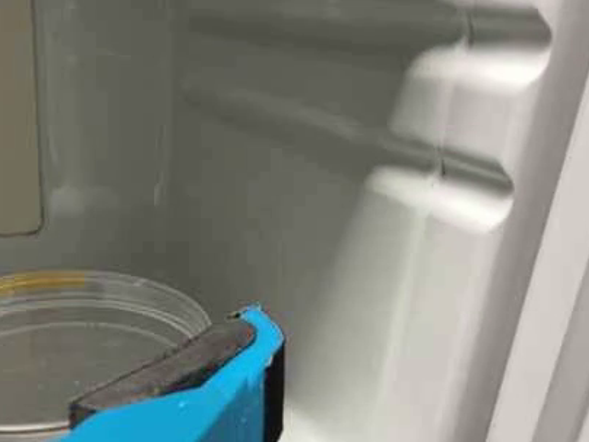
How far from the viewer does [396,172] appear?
0.27 m

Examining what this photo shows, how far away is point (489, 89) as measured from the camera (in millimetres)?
235

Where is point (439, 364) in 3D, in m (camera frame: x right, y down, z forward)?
(0.055, 0.055, 0.253)

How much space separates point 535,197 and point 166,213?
290 millimetres

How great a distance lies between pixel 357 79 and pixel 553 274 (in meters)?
0.12

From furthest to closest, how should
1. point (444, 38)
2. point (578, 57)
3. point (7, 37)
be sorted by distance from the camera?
point (7, 37) > point (444, 38) > point (578, 57)

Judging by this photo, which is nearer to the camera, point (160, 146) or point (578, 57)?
point (578, 57)

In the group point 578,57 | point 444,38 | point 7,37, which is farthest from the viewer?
point 7,37

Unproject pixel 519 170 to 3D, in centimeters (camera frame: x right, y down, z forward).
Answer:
(7.5, -1.6, 22.8)

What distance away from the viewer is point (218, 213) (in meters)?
0.40

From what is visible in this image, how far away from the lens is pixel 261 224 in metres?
0.36

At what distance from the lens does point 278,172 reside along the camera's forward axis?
348 mm

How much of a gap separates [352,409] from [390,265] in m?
0.07

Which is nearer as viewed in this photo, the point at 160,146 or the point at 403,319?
the point at 403,319

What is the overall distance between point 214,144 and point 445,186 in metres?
0.19

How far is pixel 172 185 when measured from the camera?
0.45 m

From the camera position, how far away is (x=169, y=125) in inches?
17.49

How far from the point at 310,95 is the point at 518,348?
0.512 ft

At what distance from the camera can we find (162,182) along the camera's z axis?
1.483 ft

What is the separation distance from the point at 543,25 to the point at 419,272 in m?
0.10

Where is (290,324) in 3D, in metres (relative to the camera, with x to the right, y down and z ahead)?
(-0.002, 0.055, 0.343)

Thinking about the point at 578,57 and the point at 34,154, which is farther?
the point at 34,154

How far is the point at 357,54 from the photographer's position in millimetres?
294
